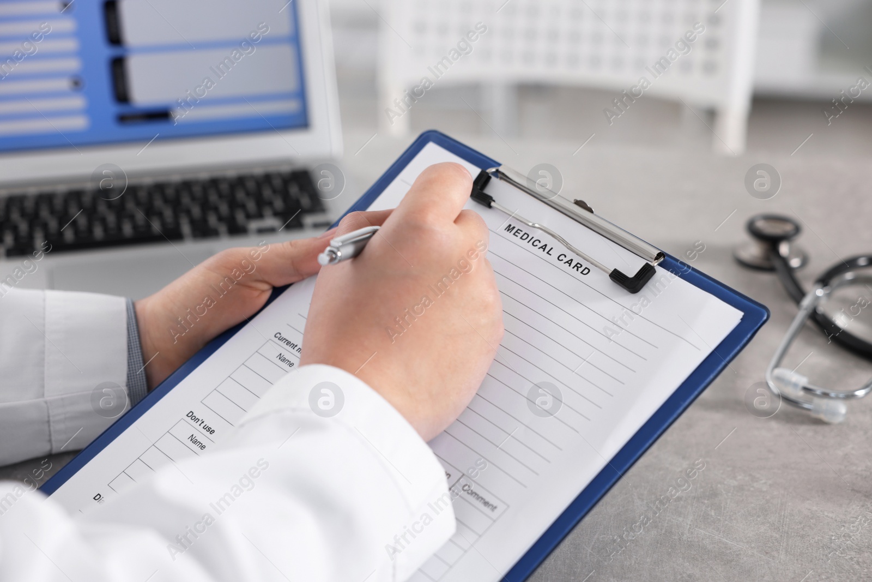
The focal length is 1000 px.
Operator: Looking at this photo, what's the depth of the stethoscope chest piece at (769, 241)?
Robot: 81.7 cm.
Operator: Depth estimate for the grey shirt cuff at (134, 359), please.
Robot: 66.1 cm.
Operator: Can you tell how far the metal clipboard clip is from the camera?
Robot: 60.1 cm.
